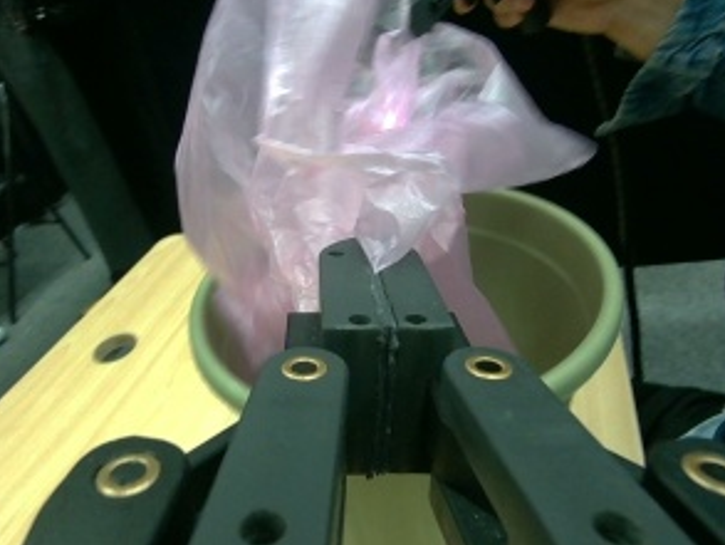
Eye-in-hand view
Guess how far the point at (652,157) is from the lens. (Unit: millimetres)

1277

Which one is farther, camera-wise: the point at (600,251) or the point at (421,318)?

point at (600,251)

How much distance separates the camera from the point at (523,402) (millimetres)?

68

